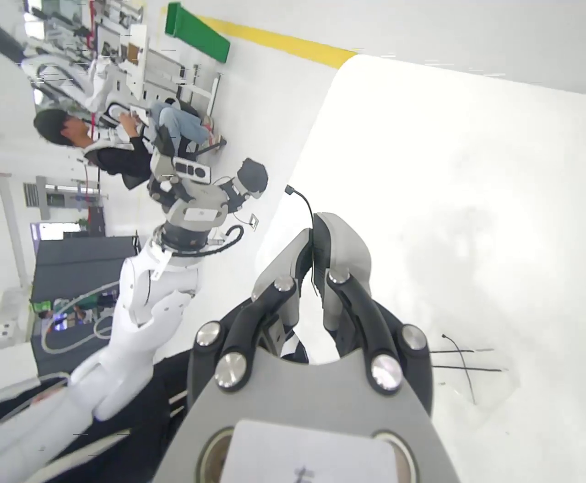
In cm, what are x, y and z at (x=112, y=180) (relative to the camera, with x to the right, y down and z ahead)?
(-416.9, -94.8, 429.6)

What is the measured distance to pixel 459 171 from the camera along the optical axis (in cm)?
28.7

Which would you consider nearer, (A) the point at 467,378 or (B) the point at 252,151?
(A) the point at 467,378

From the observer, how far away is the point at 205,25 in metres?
1.735

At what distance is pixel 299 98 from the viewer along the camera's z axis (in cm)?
139.0

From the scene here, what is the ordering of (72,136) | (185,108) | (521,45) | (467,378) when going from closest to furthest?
(467,378) < (521,45) < (72,136) < (185,108)

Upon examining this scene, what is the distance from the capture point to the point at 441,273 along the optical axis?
0.999ft

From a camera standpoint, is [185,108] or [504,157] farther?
[185,108]

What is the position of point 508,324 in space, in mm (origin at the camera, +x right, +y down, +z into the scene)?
(249, 125, 258)

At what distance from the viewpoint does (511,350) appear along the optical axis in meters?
0.256

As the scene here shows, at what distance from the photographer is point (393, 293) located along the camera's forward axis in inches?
13.80

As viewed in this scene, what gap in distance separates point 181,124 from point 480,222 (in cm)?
225.5

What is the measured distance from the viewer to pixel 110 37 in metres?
2.307

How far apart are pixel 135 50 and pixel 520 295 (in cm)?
294.0

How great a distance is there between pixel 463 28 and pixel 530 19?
0.209 meters

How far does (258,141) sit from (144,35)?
1.340m

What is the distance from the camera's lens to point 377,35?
104.7 cm
